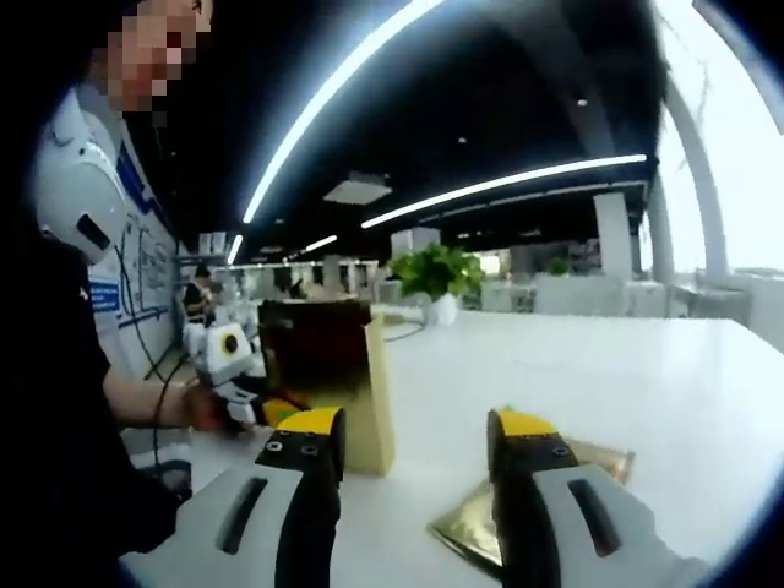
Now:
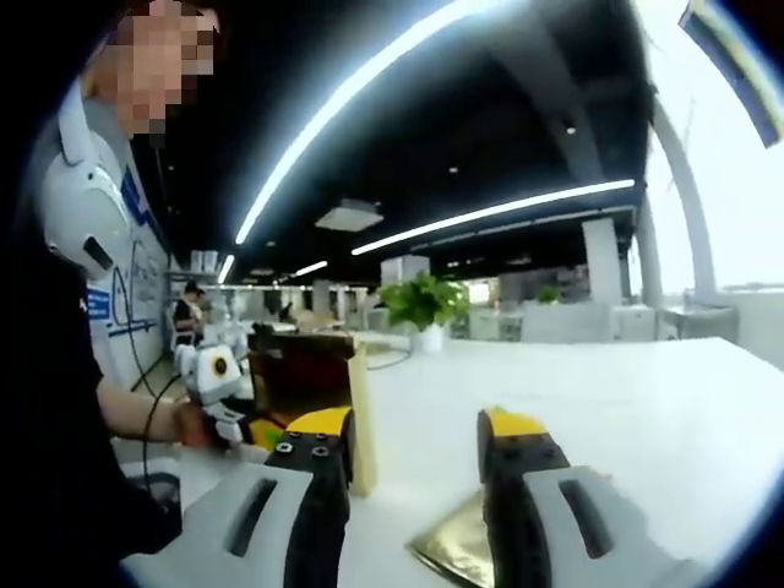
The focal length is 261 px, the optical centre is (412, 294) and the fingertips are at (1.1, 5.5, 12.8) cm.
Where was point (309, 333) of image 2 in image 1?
[321, 301]
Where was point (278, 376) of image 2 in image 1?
[289, 351]
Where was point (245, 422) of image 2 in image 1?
[258, 402]
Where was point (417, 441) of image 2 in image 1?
[434, 416]
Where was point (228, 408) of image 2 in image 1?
[239, 388]
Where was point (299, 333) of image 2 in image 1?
[312, 301]
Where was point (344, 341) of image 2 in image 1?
[360, 305]
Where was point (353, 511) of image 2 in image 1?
[361, 499]
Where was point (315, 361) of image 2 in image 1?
[330, 331]
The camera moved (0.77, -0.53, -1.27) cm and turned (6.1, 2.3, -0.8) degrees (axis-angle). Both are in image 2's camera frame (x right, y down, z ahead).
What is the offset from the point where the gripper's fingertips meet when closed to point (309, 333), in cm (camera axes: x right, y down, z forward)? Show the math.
In image 1: (321, 301)
Lens distortion: small
With the camera's turn undone = (321, 301) rotated by (-6.1, -2.3, 0.8) degrees = (308, 328)
Parallax in y = 328 - 333 = -5 px, too small to triangulate
Depth: about 22.4 cm
Right of the camera: about -9.4 cm
Down from the camera: about 3.6 cm
Offset = (right, down, depth) - fingertips = (-9.4, 3.6, 22.4) - (1.1, 5.5, 12.8) = (-10.5, -1.9, 9.6) cm
Between the fingers? no
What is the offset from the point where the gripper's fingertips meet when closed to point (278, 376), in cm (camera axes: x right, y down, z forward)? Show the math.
In image 1: (289, 351)
Lens distortion: too large to triangulate
Depth: about 22.0 cm
Right of the camera: about -13.0 cm
Down from the camera: about 8.0 cm
Offset = (right, down, depth) - fingertips = (-13.0, 8.0, 22.0) - (1.1, 5.5, 12.8) = (-14.1, 2.5, 9.2) cm
Between the fingers? no
